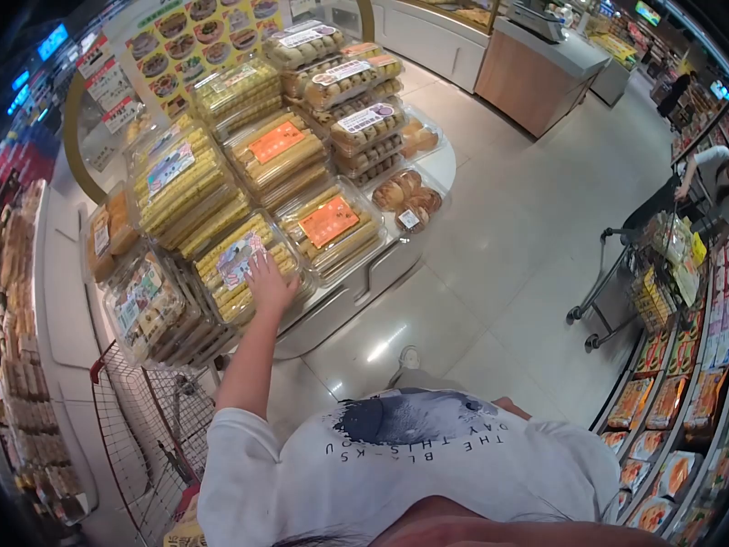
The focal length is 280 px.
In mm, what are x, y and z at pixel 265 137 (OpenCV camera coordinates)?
(-254, -343, 622)

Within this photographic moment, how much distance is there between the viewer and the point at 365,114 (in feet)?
2.080

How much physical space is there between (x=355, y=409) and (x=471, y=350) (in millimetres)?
1073

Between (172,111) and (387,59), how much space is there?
27.85 inches

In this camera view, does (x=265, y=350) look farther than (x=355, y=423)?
Yes

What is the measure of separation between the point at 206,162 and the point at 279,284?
28.9cm

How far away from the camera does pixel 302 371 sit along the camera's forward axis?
50.52 inches

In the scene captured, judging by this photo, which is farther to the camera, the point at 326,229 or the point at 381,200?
the point at 381,200

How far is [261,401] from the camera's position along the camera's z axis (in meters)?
0.384

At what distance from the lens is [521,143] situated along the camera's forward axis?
2.066m

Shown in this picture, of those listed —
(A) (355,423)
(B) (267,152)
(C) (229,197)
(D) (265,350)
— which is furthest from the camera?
(B) (267,152)

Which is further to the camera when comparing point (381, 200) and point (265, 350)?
point (381, 200)

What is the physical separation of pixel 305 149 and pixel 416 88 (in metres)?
1.971

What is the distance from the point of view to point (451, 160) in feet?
2.907

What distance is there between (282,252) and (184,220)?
235 mm

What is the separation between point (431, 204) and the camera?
79.9 centimetres

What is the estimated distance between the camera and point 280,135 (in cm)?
62.0

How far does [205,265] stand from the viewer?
587mm

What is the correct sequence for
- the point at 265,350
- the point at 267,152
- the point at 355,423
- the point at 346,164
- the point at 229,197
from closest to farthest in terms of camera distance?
the point at 355,423 → the point at 265,350 → the point at 229,197 → the point at 267,152 → the point at 346,164

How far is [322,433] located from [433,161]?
34.00 inches

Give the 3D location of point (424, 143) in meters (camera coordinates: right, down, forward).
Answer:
(0.204, -0.447, 0.879)

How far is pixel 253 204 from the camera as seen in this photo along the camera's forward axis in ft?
2.131

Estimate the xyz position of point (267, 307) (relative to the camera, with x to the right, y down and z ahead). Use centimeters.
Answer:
(-18.2, 6.3, 50.3)
